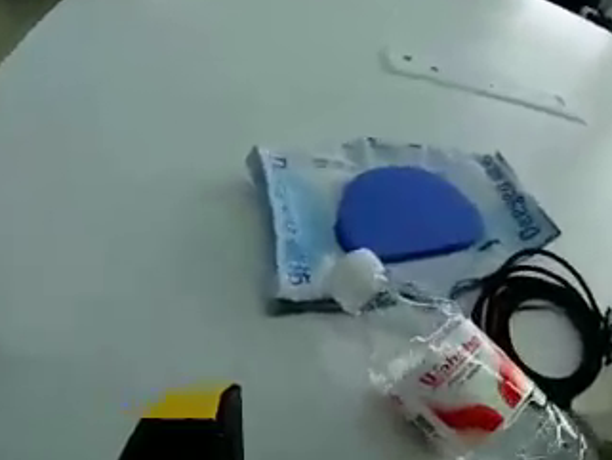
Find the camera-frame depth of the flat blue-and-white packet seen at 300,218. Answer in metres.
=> 0.254 metres
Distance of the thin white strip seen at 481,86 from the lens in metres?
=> 0.423 metres
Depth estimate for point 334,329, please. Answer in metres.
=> 0.229 metres
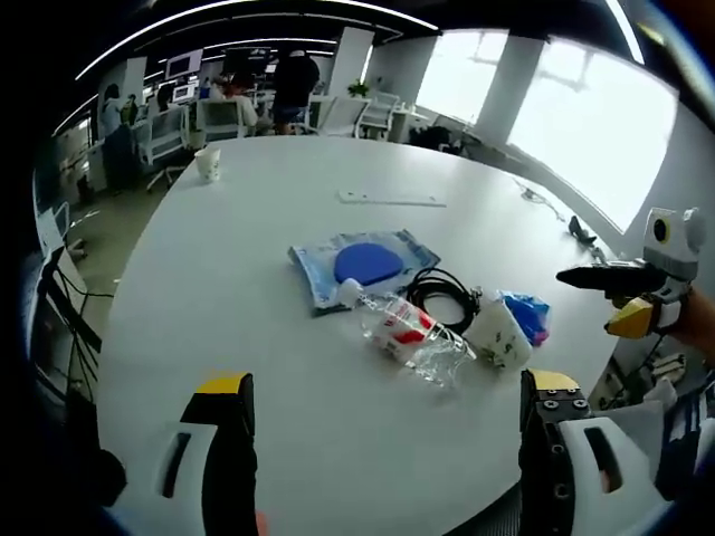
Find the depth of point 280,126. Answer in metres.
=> 1.903 metres
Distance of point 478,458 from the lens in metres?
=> 0.190 metres
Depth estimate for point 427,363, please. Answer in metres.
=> 0.245 metres
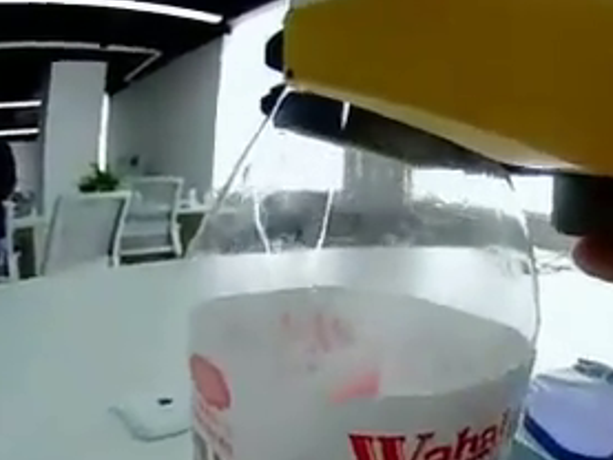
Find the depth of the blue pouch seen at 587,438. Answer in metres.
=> 0.215 metres
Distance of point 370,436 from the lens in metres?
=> 0.057 metres
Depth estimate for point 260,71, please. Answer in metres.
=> 4.111 metres
